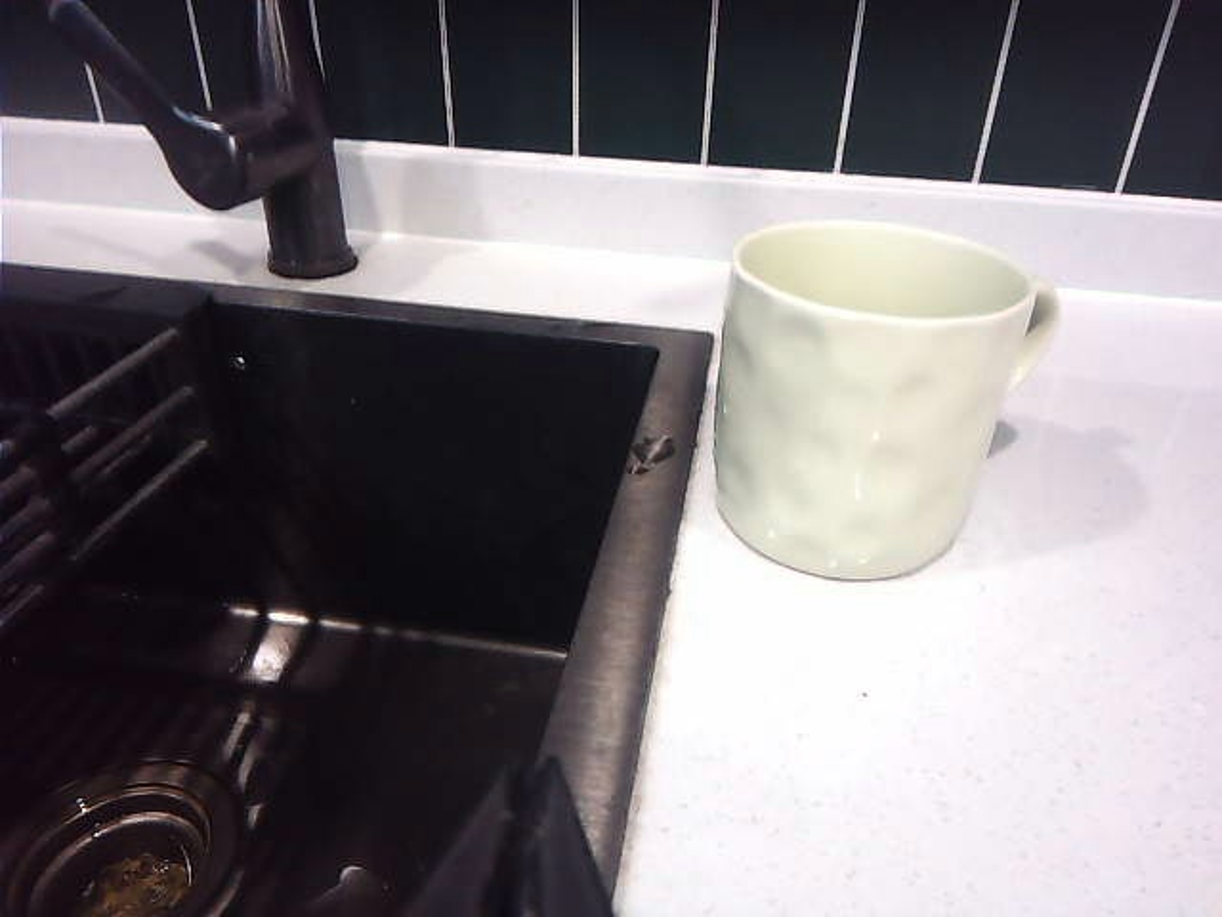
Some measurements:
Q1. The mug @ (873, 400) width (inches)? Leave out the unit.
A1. 3.3

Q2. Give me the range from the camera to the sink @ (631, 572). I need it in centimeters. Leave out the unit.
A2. 27.7

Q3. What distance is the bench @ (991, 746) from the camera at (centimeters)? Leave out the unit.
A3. 22.6

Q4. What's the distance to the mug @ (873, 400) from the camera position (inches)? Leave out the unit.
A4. 9.7

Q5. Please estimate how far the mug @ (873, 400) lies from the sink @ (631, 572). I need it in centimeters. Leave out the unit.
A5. 9.2

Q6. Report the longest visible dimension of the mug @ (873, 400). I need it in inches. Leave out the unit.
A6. 4.8

